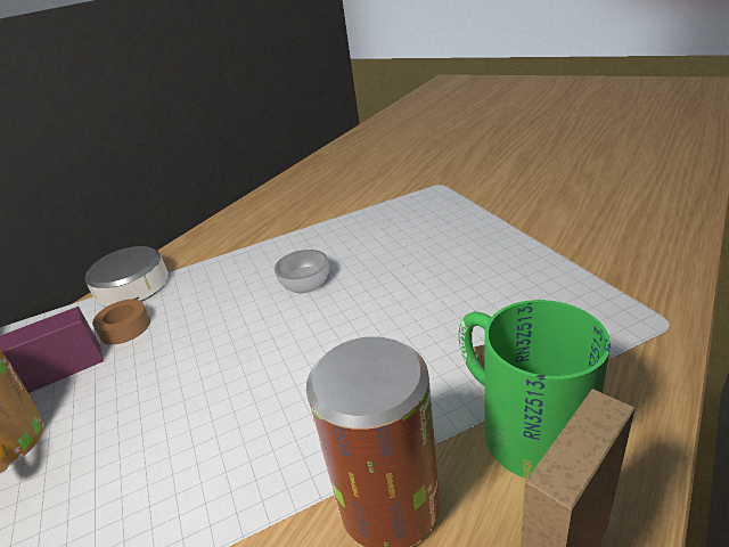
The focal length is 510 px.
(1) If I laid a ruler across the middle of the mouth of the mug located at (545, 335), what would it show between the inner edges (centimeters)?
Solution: 6.8 cm
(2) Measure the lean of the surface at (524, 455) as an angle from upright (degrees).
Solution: 0 degrees
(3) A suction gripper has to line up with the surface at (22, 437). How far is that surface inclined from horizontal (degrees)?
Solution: 85 degrees
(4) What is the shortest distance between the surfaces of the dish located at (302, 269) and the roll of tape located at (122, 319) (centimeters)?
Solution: 14.1 cm
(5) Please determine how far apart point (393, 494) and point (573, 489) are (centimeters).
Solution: 9.8 cm
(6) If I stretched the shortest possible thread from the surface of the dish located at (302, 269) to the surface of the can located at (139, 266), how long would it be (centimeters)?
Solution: 14.2 cm
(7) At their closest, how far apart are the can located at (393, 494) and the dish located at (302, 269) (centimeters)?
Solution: 22.4 cm
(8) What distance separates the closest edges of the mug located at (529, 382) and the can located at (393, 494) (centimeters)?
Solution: 4.7 cm
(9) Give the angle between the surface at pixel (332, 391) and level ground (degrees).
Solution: 0 degrees
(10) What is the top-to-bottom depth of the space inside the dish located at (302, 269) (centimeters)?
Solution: 1.9 cm
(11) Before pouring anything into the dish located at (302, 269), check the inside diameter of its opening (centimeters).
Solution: 5.3 cm
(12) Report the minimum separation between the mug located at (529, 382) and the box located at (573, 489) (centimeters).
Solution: 1.9 cm
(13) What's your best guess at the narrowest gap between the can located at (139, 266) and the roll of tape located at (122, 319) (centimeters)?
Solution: 1.2 cm
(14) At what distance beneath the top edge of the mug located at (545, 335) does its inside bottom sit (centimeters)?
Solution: 8.7 cm
